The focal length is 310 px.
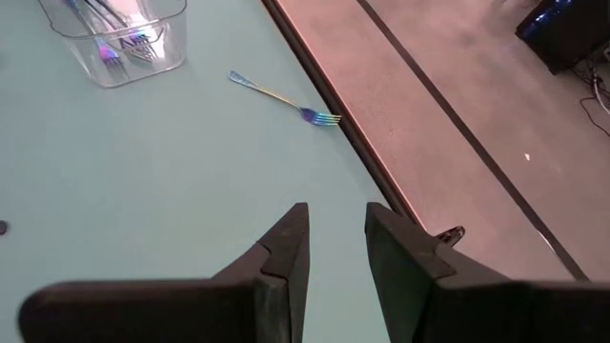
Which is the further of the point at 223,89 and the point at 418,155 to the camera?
the point at 418,155

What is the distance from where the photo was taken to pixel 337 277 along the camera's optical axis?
0.419 m

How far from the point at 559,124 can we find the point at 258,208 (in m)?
2.314

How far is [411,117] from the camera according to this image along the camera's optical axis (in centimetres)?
171.8

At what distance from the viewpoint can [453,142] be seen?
67.07 inches

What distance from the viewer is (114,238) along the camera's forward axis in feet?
1.248

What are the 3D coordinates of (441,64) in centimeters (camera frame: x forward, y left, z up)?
(197.7, -88.2, 68.5)

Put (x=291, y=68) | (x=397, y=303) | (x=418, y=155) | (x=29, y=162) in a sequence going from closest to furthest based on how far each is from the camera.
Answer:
(x=397, y=303), (x=29, y=162), (x=291, y=68), (x=418, y=155)

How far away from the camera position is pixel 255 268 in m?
0.064

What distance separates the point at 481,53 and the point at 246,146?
7.335ft

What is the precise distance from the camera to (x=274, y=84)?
1.765 feet

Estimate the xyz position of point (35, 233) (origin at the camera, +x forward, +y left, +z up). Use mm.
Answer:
(364, 319, -75)

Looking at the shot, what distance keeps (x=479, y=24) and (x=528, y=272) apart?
1.778m

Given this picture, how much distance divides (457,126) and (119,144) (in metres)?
1.763

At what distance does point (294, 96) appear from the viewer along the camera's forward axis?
536 mm

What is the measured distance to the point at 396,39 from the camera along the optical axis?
1.990m

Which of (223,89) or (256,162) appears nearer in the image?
(256,162)

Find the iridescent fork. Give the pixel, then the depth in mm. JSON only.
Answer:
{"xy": [281, 98], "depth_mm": 525}
